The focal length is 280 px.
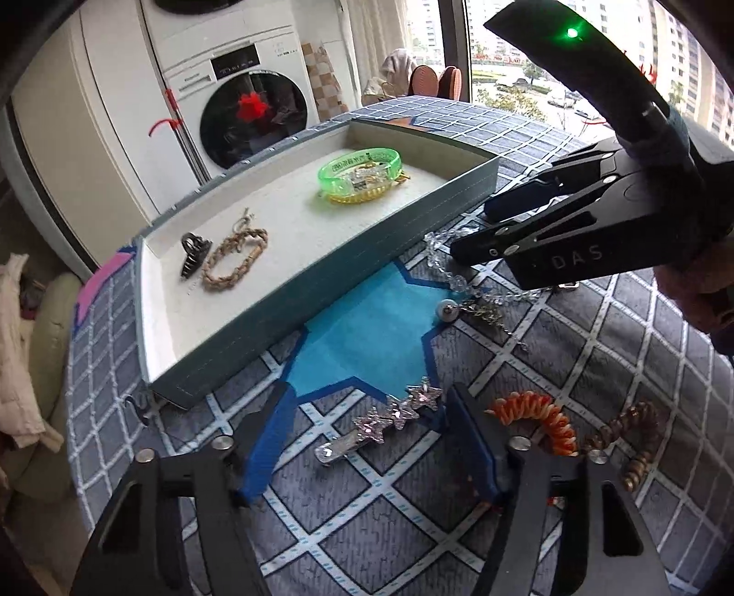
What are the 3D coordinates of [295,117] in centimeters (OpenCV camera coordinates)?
(-33.8, -89.3, 102.9)

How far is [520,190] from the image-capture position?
158 millimetres

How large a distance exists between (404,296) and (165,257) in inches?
9.94

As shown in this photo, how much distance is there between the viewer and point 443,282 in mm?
164

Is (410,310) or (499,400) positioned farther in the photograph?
(410,310)

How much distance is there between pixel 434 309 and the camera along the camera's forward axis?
0.504 ft

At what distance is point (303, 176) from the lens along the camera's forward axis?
0.278 m

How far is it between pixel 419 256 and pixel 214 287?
5.94 inches

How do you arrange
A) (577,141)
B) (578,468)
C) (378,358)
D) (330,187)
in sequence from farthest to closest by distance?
(577,141)
(330,187)
(378,358)
(578,468)

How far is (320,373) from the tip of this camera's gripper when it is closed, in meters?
0.027

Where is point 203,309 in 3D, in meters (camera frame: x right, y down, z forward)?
(-0.120, -0.003, 0.179)

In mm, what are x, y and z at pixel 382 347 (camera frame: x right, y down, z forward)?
(7, 17, 145)

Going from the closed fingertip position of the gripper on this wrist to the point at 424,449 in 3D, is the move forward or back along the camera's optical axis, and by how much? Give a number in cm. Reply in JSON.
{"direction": "back", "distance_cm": 1.9}

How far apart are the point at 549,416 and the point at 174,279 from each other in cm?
28.9

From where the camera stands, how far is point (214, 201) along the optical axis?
25.7cm

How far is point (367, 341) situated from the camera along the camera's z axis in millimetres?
148

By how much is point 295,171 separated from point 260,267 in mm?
162

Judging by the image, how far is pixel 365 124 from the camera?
0.944 ft

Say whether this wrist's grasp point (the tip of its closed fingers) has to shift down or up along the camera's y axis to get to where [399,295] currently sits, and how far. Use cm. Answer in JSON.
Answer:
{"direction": "up", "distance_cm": 4.6}

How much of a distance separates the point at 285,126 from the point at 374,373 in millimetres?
1302

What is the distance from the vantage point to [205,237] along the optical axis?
0.788 feet

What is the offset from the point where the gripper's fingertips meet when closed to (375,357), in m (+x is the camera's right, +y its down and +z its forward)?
(0.003, -0.013, 0.012)

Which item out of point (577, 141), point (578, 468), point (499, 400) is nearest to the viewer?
point (578, 468)

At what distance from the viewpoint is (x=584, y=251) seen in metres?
0.075

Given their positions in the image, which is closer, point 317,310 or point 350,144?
point 317,310

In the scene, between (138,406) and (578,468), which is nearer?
(578,468)

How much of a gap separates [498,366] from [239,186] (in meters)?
0.299
